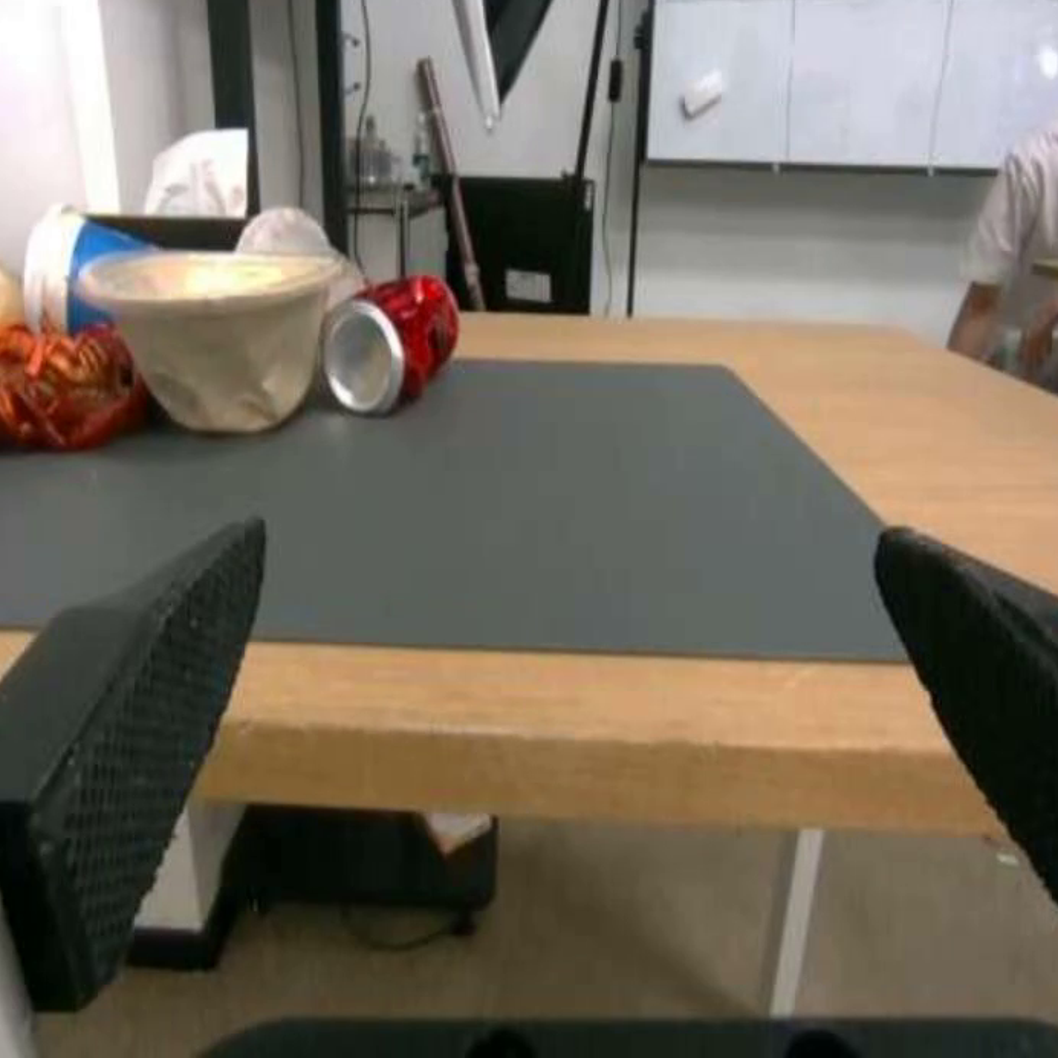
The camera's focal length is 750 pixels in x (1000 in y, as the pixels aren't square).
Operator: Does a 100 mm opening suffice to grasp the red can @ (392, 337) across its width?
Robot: Yes.
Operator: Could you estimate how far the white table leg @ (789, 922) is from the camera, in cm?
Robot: The depth is 91.3 cm.
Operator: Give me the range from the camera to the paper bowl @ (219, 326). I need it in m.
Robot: Depth: 0.371 m.
